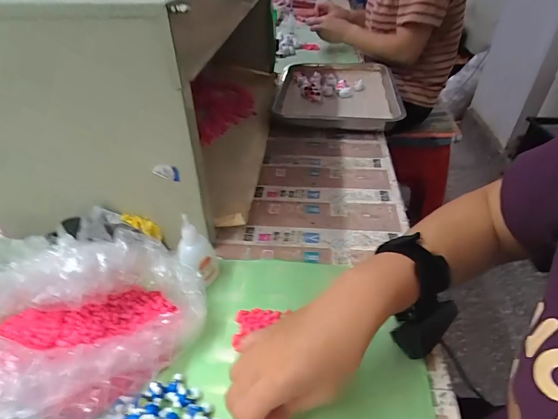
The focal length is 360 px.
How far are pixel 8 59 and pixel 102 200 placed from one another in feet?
0.609

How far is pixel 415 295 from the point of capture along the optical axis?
306 mm

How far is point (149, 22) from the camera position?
302mm

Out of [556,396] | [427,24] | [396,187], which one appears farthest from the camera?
[427,24]

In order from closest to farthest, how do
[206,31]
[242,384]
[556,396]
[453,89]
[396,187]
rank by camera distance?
[556,396]
[242,384]
[396,187]
[206,31]
[453,89]

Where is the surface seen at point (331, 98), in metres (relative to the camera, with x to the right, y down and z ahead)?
(0.106, -0.225, 0.735)

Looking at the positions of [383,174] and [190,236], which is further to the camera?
[383,174]

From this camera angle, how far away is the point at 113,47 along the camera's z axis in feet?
1.099

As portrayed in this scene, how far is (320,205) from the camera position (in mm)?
521

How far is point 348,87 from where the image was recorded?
0.737 meters

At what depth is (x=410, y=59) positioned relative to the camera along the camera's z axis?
79.3cm

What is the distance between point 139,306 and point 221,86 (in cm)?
54.7

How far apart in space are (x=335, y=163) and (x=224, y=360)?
1.162ft

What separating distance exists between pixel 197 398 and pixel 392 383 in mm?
172

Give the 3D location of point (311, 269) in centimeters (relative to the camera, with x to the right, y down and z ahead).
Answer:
(3.8, 7.1, 42.8)

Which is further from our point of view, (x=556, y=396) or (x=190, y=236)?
(x=190, y=236)

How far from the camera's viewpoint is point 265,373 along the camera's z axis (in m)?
0.266

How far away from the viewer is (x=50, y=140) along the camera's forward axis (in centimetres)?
41.8

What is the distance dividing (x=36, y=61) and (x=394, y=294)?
0.396 m

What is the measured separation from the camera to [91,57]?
0.348 meters

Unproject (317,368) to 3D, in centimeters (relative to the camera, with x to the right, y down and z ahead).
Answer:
(2.7, 11.3, 25.7)

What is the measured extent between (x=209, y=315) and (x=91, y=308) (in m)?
0.118

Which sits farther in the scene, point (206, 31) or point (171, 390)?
point (206, 31)
